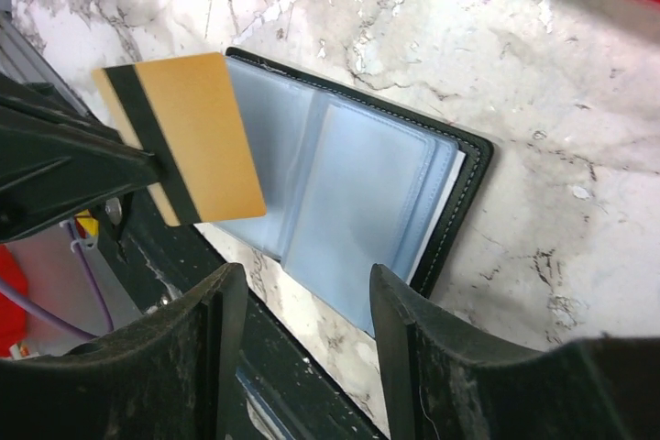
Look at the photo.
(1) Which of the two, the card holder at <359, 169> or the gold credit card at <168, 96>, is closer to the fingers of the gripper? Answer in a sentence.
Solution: The card holder sits closer.
